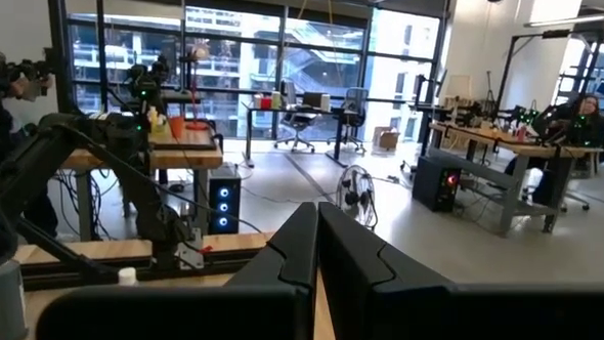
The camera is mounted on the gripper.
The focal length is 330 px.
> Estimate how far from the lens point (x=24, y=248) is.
Estimated at 0.76 meters.
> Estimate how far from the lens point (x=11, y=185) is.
Estimated at 0.35 meters.
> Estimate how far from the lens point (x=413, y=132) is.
Estimated at 5.66 meters.
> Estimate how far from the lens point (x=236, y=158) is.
Estimated at 4.56 meters.
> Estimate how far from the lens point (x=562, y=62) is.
Estimated at 3.98 meters.
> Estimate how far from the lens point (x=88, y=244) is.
Estimated at 0.81 meters.
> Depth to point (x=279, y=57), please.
The camera is 4.89 meters from point (x=279, y=57).
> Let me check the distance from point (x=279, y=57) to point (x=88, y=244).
Just about 4.49 meters.
